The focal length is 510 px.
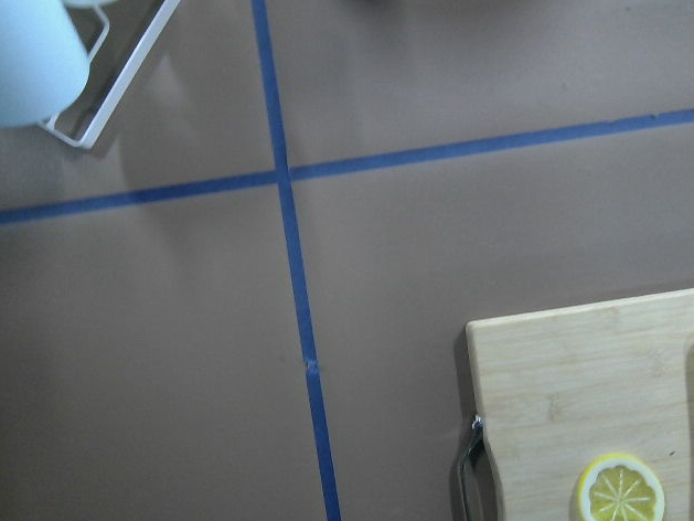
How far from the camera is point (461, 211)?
367mm

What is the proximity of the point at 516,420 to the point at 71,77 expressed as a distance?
1.128 ft

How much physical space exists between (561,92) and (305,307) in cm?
23.9

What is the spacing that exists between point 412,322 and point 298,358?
0.085 m

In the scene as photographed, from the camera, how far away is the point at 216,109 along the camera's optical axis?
14.45 inches

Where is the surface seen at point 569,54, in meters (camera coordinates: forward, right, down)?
(0.367, 0.159, -0.147)

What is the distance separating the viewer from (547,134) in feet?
1.206

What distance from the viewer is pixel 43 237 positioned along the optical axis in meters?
0.366

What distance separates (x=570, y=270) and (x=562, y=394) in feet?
0.285

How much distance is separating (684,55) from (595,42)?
65 millimetres

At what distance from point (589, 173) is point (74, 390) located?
39.9 centimetres

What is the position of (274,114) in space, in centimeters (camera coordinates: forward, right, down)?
(36.7, -5.2, -10.4)

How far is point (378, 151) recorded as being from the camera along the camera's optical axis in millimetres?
367

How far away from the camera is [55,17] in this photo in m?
0.259

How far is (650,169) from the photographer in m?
0.367

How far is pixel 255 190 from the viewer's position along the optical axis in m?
0.367

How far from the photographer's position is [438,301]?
36.6 centimetres

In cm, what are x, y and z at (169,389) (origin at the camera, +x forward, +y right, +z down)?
(36.5, -12.7, 9.2)
